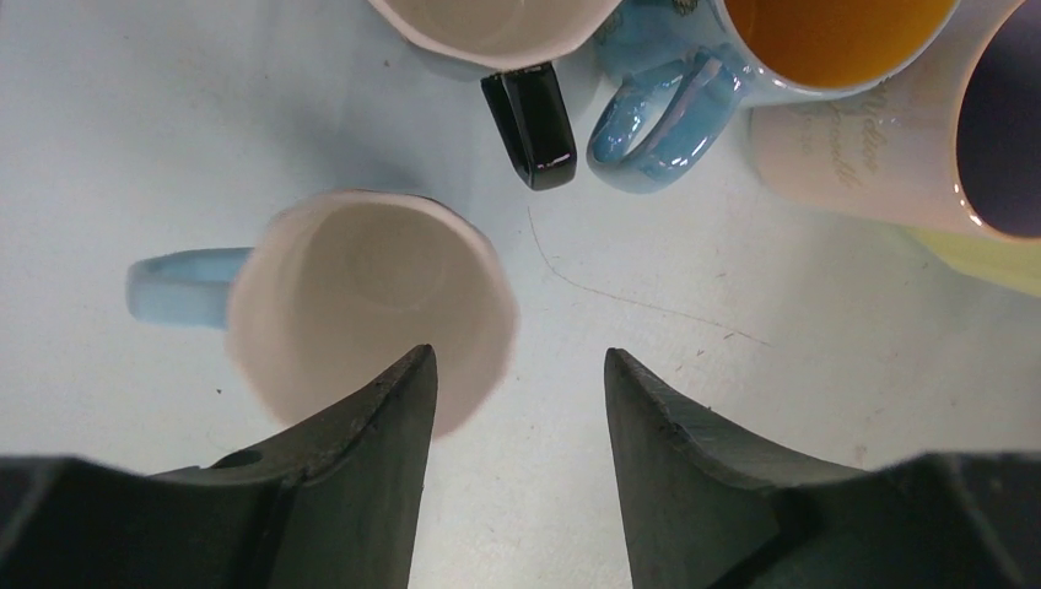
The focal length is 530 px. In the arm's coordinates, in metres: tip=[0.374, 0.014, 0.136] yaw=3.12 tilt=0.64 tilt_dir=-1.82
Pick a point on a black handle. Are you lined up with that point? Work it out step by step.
Black handle: pixel (529, 118)
Going straight down, the gripper lands at: (479, 270)
Gap right in the image ≈ 0.008 m
Gap up in the image ≈ 0.066 m
Image right, in the arm's axes = (cos(yaw), sin(yaw)) = (cos(3.12), sin(3.12)) = (-1.000, 0.022)
Image up, in the arm's axes = (-sin(yaw), cos(yaw)) = (-0.022, -1.000)
Move = gap right * image right + gap up * image up = 0.008 * (-1.000, 0.022) + 0.066 * (-0.022, -1.000) = (-0.009, -0.066) m
New position = tip + move = (0.374, 0.014) + (-0.009, -0.066) = (0.365, -0.052) m
Length of the move = sqrt((-0.009)^2 + (-0.066)^2) = 0.067 m
Lined up (within 0.02 m)? 0.067 >= 0.02, so no
